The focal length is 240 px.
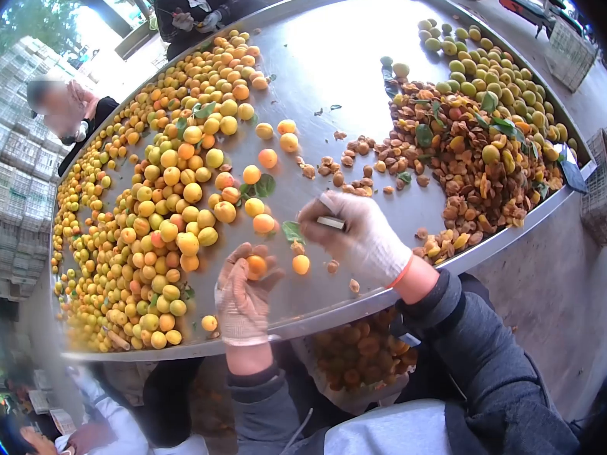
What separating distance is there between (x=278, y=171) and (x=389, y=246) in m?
0.32

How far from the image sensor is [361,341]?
1.697 feet

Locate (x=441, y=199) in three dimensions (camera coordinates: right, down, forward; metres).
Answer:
(0.276, -0.056, 0.413)

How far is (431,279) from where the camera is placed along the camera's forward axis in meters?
0.23

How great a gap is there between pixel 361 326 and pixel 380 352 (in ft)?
0.28

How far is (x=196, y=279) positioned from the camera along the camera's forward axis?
0.47 metres

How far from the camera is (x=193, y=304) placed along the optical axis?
1.519ft

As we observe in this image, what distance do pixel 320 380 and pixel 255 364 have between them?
355 millimetres

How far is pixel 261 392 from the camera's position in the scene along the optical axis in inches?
10.43

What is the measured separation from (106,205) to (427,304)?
98.3 centimetres

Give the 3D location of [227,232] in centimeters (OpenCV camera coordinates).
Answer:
(-16.0, 1.1, 48.2)

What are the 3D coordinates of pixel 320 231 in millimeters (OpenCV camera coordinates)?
(18, 4, 251)

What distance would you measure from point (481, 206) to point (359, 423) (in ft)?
1.32

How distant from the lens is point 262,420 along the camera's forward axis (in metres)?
0.25

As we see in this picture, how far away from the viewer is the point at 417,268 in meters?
0.23

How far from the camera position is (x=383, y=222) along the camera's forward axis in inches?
9.70

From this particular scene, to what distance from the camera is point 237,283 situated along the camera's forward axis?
27.6cm
